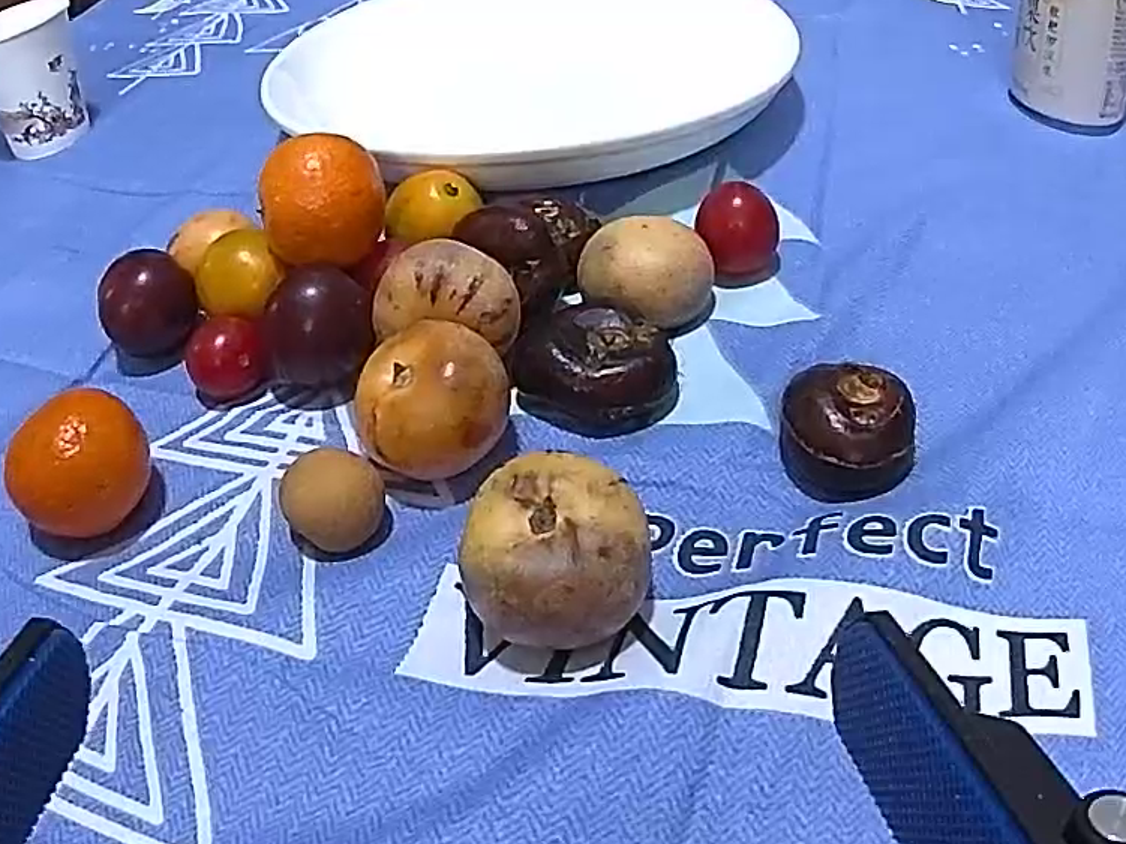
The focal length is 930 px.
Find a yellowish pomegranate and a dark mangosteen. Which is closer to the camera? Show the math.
Yellowish pomegranate: at (557, 550), depth ≈ 19.7 cm
Dark mangosteen: at (849, 430), depth ≈ 22.7 cm
Comparison: 19.7 < 22.7
Closer to the camera: yellowish pomegranate
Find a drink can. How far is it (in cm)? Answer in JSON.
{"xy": [1077, 29], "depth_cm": 33.6}
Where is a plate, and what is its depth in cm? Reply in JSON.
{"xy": [534, 71], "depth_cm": 46.0}
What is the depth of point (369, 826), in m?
0.178
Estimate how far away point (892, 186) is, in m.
0.347
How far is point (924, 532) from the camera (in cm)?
20.7
